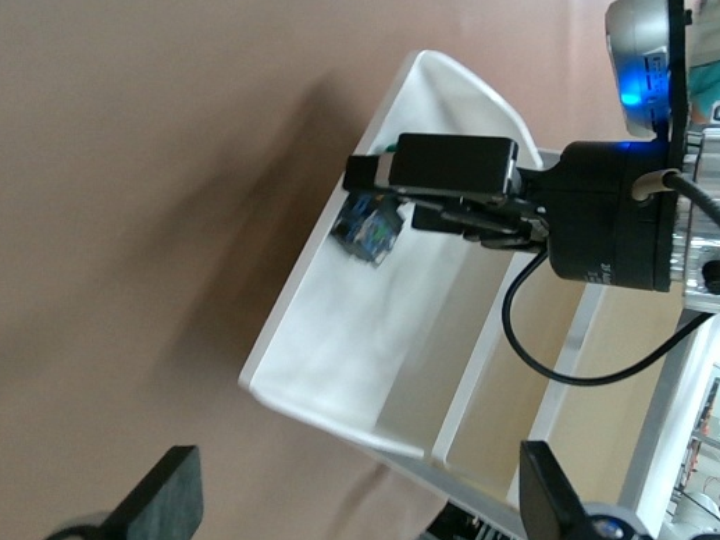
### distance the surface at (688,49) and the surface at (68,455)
414 mm

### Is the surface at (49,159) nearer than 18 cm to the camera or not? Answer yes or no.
No

